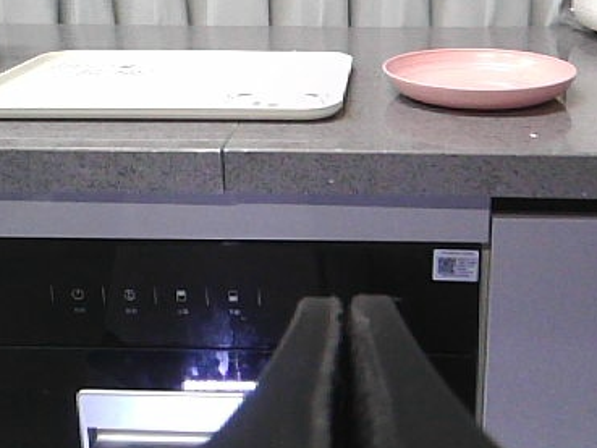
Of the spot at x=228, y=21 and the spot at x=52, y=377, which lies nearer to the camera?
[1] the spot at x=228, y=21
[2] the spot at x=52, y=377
2
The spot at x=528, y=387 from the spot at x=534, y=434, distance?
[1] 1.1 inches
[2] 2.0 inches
2
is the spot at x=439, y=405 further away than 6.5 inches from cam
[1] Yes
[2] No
2
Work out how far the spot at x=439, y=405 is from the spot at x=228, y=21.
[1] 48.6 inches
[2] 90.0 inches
1
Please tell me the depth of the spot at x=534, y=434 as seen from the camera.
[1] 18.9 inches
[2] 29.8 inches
2
